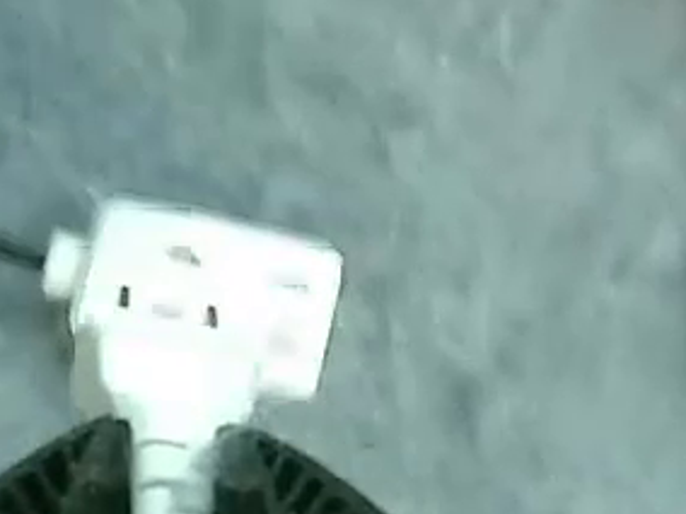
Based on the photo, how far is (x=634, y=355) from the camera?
236 mm

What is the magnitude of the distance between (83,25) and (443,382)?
107 mm

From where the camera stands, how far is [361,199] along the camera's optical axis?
0.23m

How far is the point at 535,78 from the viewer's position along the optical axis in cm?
24.4

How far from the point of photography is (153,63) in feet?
0.75

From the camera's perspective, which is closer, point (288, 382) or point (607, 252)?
point (288, 382)

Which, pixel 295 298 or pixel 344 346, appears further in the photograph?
pixel 344 346

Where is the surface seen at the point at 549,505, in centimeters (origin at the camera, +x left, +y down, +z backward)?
(-4.2, 5.1, -22.7)

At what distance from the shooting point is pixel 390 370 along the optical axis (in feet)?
0.74

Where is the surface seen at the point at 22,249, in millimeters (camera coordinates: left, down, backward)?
(65, -1, -218)

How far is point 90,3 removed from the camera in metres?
0.23

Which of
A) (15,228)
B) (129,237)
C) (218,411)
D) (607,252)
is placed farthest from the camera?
(607,252)

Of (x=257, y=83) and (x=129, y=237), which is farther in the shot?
(x=257, y=83)

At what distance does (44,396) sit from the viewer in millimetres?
214

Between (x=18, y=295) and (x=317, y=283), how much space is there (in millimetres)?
62

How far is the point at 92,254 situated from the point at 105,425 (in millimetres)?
69

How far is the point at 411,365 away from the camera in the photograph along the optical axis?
0.23 m

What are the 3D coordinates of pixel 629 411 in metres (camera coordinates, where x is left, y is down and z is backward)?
(-0.059, 0.032, -0.233)

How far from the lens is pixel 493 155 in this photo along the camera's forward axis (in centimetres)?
23.9

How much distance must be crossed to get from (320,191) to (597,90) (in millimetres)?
67

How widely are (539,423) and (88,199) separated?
104 mm

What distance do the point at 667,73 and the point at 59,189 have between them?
13.6 cm

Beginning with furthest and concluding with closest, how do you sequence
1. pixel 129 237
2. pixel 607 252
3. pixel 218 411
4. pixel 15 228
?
1. pixel 607 252
2. pixel 15 228
3. pixel 129 237
4. pixel 218 411
